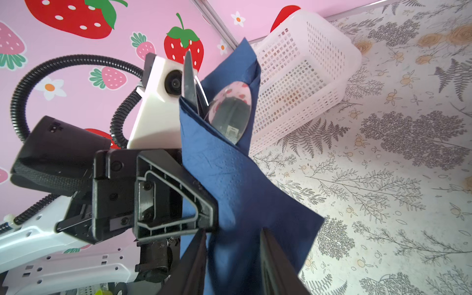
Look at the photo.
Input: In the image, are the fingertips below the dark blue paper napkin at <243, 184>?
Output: Yes.
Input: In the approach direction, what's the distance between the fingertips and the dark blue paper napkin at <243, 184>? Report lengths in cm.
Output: 0.6 centimeters.
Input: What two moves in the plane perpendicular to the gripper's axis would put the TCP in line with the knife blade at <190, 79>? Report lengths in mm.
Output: 28 millimeters to the left, 73 millimeters up.
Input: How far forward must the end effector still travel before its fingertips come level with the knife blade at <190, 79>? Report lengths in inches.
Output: 2.3 inches.
